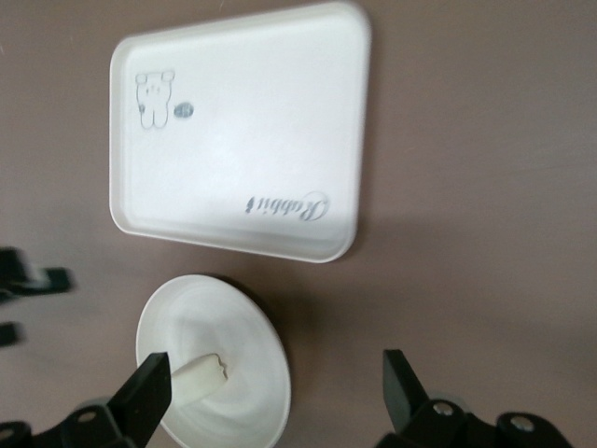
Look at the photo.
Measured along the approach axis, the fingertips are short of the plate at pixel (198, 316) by 21.4 centimetres.
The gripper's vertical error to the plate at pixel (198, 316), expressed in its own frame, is 6.3 centimetres down.
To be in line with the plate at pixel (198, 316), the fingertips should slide 9.6 centimetres to the left.
